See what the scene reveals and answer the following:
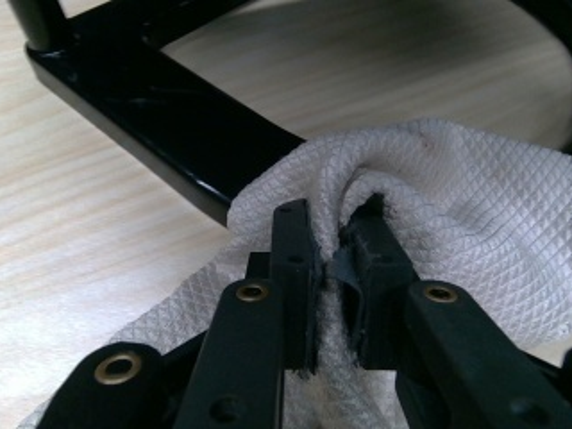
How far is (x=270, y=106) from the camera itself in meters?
0.156

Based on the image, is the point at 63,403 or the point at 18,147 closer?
the point at 63,403

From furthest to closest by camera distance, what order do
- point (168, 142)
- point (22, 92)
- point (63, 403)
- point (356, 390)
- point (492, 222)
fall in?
point (22, 92) → point (168, 142) → point (492, 222) → point (356, 390) → point (63, 403)

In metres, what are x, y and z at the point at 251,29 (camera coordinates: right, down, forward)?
(-0.017, -0.089, 0.186)

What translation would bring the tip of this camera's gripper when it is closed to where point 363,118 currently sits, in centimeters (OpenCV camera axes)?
(2.0, -4.5, 4.4)

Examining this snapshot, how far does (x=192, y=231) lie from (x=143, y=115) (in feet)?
0.152

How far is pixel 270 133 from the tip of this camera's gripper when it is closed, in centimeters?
3.6

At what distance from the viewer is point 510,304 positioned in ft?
0.292

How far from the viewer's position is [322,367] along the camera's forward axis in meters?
0.079

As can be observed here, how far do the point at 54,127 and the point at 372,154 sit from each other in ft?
0.400

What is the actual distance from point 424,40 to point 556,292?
14.7cm

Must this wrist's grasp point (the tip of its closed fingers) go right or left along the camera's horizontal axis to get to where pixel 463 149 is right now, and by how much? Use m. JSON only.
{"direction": "right", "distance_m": 0.037}

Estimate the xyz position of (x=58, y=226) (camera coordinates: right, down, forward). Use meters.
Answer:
(-0.072, 0.004, 0.122)

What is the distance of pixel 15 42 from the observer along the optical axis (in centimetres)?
17.3

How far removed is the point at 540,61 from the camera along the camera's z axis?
190 mm

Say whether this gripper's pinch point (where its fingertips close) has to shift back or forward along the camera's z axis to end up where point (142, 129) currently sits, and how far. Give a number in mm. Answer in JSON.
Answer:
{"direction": "forward", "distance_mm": 20}

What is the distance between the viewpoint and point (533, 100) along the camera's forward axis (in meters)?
0.172

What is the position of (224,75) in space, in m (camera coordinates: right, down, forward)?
(-0.026, -0.059, 0.165)

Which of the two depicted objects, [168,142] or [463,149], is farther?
[168,142]

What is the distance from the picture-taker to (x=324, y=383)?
0.257 ft

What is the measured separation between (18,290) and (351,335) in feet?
0.312

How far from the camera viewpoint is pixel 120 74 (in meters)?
0.145

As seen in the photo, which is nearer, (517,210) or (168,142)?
(517,210)

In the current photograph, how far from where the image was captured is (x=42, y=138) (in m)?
0.143

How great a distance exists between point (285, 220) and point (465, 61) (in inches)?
5.92

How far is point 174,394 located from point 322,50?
0.532 ft

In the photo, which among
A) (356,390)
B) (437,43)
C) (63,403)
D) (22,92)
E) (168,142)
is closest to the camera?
(63,403)
